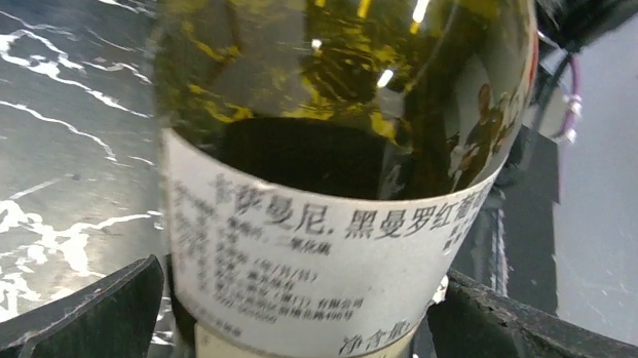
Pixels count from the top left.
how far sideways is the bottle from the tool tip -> Right by 9 millimeters
